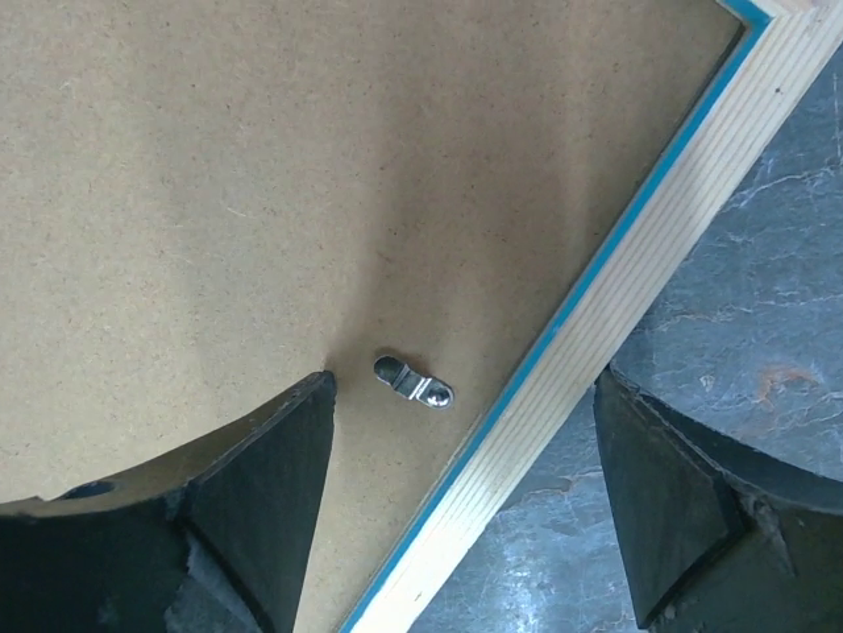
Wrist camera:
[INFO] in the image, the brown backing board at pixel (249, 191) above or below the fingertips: Above.
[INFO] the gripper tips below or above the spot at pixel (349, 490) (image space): Above.
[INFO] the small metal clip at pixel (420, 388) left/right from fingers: Left: 0.5 inches.
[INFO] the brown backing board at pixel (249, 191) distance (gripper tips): 2.9 inches.
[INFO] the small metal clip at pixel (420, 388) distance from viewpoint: 6.4 inches.
